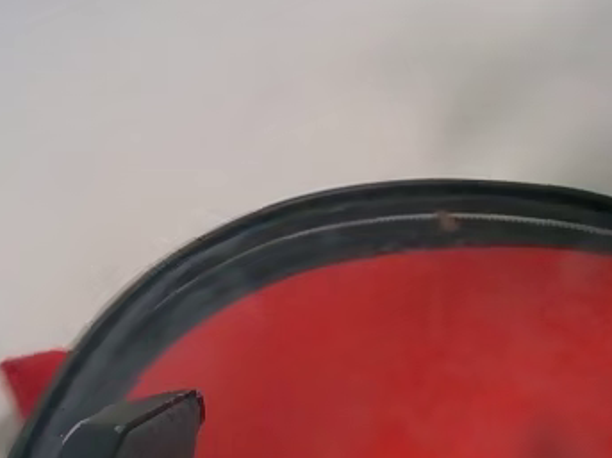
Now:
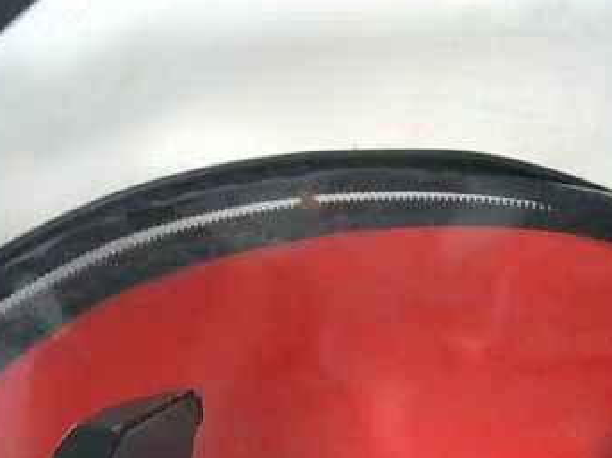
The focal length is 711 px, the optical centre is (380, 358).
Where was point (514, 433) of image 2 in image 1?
out of view
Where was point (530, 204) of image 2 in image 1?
out of view
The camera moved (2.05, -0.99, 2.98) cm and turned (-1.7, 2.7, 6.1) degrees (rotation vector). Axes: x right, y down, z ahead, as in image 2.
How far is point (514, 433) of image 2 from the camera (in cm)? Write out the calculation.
Same point in image 1: out of view, so can't triangulate
Depth by eye ≈ 10.7 cm
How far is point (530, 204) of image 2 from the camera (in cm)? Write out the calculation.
Same point in image 1: out of view, so can't triangulate
Depth by eye ≈ 13.3 cm
